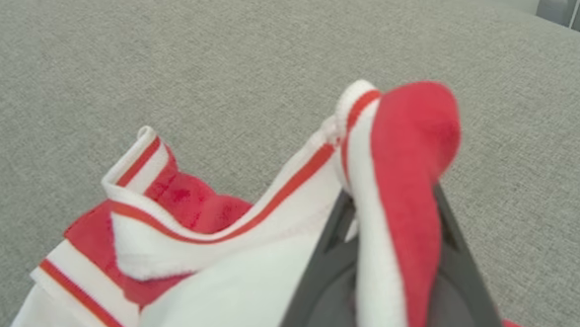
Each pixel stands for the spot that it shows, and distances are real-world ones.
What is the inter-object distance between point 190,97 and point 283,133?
0.066 meters

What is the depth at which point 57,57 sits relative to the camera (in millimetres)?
346

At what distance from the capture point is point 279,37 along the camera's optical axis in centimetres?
33.2

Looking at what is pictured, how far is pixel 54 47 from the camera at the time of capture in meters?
0.356

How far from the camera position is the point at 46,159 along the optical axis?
280 mm

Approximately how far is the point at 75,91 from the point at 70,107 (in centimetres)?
1.4

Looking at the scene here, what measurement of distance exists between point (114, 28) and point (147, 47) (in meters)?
0.042

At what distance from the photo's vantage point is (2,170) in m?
0.281

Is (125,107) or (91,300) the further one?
(125,107)

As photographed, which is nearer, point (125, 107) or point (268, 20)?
point (125, 107)

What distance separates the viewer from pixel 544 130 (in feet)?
0.806

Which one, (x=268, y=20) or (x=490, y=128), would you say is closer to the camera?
(x=490, y=128)

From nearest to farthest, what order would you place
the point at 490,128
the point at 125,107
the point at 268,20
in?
the point at 490,128, the point at 125,107, the point at 268,20

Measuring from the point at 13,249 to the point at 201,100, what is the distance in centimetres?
11.7

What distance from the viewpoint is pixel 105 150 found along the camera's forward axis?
0.911 feet

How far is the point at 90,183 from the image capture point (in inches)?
10.37

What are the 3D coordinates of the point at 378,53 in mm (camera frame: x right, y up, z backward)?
(57, 70, -308)

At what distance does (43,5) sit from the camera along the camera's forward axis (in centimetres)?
40.3

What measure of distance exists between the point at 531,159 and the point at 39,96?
0.288 metres

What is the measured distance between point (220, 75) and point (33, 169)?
0.365ft

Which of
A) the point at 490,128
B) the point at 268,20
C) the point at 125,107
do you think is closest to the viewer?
the point at 490,128

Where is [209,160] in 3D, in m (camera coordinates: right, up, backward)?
(-0.040, 0.001, -0.261)

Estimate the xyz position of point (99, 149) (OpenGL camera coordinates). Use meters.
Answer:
(-0.100, 0.008, -0.278)
